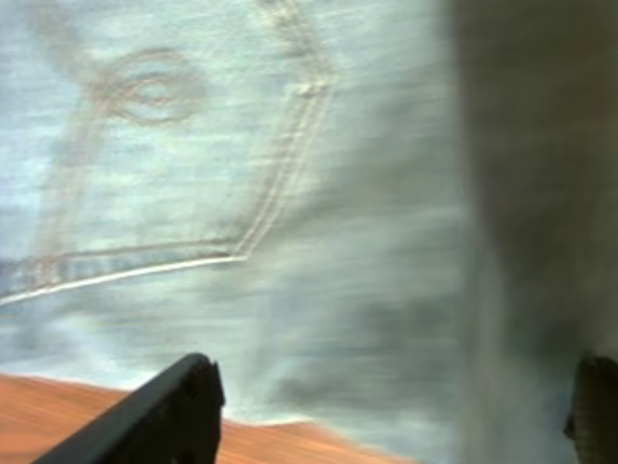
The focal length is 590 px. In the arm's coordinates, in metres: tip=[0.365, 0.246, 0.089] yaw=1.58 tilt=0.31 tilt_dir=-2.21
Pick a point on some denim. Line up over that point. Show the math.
Denim: pixel (390, 122)
Spot straight below the gripper: (470, 213)
Offset right in the image ≈ -0.027 m
Offset up in the image ≈ 0.027 m
Image right, in the arm's axes = (cos(yaw), sin(yaw)) = (cos(1.58), sin(1.58)) = (-0.009, 1.000)
Image up, in the arm's axes = (-sin(yaw), cos(yaw)) = (-1.000, -0.009)
Move = offset right × image right + offset up × image up = -0.027 × (-0.009, 1.000) + 0.027 × (-1.000, -0.009) = (-0.027, -0.027) m
Target = tip + move = (0.365, 0.246) + (-0.027, -0.027) = (0.338, 0.219) m
Length of the move = √((-0.027)² + (-0.027)²) = 0.038 m
Lined up already (within 0.02 m)? 0.038 ≥ 0.02, so no
